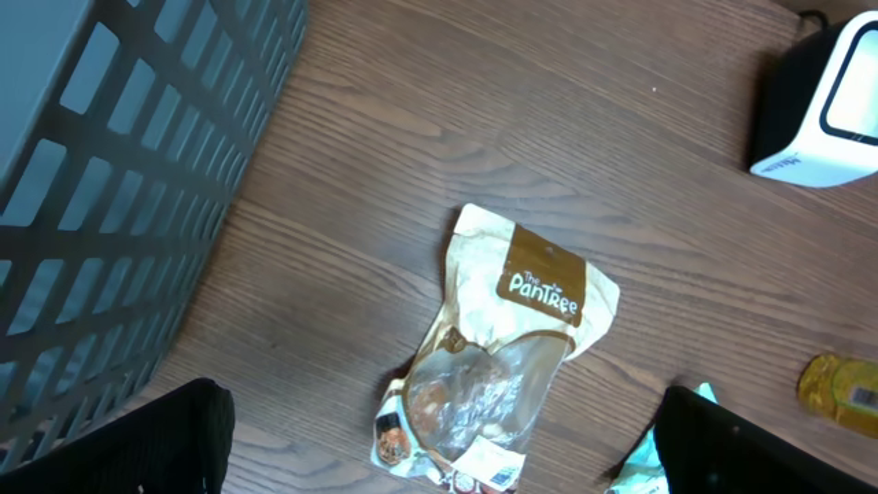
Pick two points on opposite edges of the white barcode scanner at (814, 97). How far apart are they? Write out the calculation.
Physical size ≈ 13.2 cm
Edges: (814, 34), (814, 187)
Size in pixels = 187 - 34 = 153 px
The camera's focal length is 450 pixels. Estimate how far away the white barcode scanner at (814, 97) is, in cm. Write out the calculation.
Depth = focal length · physical size / size in pixels = 450 · 13.2 / 153 = 38.8 cm
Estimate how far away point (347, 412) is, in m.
0.361
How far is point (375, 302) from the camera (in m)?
0.367
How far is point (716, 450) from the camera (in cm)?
7.6
